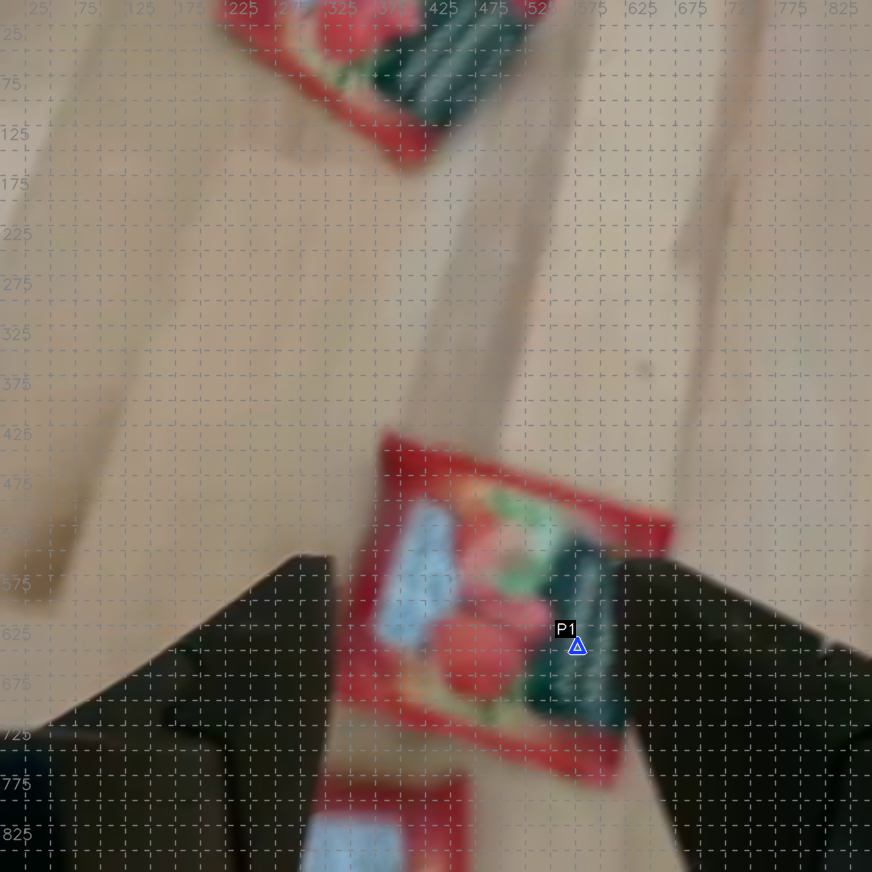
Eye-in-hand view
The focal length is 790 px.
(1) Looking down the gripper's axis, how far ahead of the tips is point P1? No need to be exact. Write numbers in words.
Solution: Six centimetres.
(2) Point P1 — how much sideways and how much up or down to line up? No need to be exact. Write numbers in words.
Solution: Right: three centimetres, down: five centimetres.
